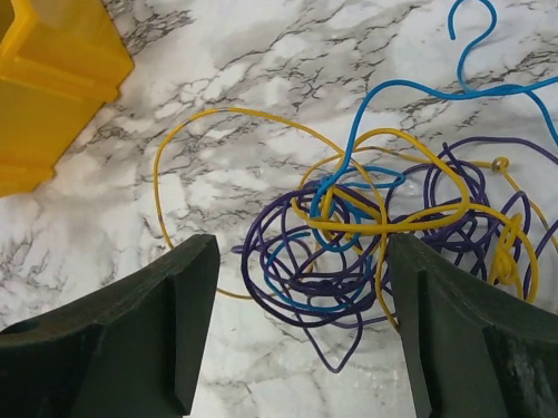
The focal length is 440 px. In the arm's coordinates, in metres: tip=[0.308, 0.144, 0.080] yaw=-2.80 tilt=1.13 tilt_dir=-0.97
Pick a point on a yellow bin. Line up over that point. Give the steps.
Yellow bin: at (61, 61)
Spot straight below the gripper: (363, 250)
Error right in the picture ≈ -0.189 m
Error up in the picture ≈ 0.123 m
Picture right, in the arm's axes = (cos(yaw), sin(yaw)) = (cos(-2.80), sin(-2.80)) = (-0.942, -0.335)
Picture up, in the arm's axes = (-sin(yaw), cos(yaw)) = (0.335, -0.942)
Move = error right × picture right + error up × picture up = -0.189 × (-0.942, -0.335) + 0.123 × (0.335, -0.942) = (0.219, -0.053) m
Target = tip + move = (0.308, 0.144) + (0.219, -0.053) = (0.527, 0.091) m
Length of the move = √(0.219² + (-0.053)²) = 0.225 m
Lined up before the move (within 0.02 m)? 0.225 ≥ 0.02, so no
